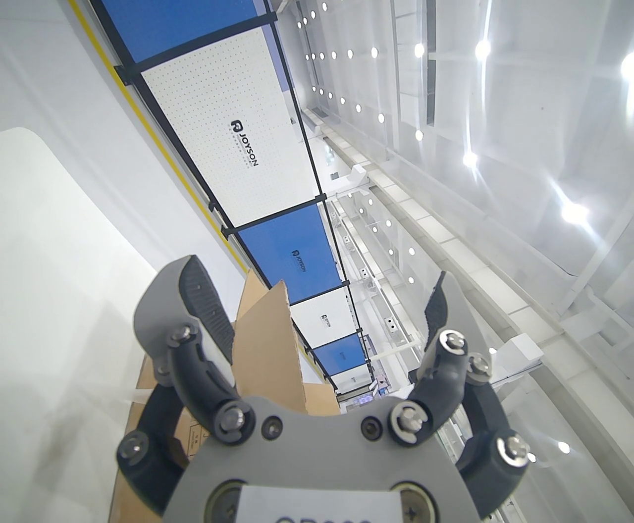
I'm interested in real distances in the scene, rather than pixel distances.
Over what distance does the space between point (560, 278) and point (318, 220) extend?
16.065 feet

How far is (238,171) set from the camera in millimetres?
2193

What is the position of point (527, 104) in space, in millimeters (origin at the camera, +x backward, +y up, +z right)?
(-3664, 2635, 3408)

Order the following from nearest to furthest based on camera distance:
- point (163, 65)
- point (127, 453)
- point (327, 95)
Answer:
point (127, 453)
point (163, 65)
point (327, 95)

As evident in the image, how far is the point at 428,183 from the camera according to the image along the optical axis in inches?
256.77

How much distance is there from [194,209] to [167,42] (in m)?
1.188

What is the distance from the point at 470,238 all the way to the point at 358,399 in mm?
4935

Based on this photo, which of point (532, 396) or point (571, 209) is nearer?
point (571, 209)

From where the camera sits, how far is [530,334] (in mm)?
4685

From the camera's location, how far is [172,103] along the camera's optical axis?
1.763 m

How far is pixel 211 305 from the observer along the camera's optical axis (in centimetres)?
10.2

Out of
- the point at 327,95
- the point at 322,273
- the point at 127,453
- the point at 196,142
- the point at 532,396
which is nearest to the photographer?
the point at 127,453

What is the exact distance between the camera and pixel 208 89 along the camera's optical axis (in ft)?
5.794

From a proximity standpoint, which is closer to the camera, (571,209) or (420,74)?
(571,209)

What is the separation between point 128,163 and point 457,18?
232.47 inches

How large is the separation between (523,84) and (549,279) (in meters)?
3.614

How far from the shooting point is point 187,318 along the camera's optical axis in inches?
3.19

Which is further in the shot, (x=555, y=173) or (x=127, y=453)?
(x=555, y=173)

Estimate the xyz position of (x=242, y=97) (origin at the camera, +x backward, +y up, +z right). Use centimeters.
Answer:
(-185.4, 132.1, -65.3)

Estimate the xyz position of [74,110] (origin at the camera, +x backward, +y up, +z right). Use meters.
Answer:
(-1.060, 0.746, -1.237)

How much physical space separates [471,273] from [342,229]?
4104 millimetres

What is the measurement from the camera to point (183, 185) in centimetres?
197.8

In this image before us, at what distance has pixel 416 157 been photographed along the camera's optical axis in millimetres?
6560
